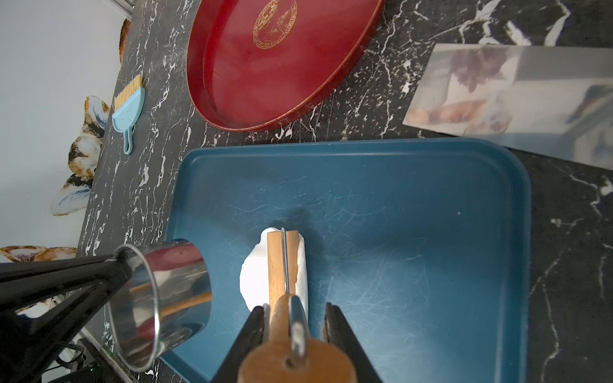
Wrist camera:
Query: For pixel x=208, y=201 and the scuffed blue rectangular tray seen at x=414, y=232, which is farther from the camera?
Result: The more distant is pixel x=208, y=201.
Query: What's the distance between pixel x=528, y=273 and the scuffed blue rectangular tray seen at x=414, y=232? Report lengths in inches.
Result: Straight line: 2.6 inches.
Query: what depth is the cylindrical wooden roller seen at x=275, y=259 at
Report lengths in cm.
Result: I'd estimate 20.1 centimetres.
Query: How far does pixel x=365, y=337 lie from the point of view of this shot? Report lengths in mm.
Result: Close to 178 millimetres.
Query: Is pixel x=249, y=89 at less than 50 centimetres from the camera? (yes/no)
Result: Yes.
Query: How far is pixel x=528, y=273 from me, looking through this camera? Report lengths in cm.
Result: It's 13.5 centimetres away.
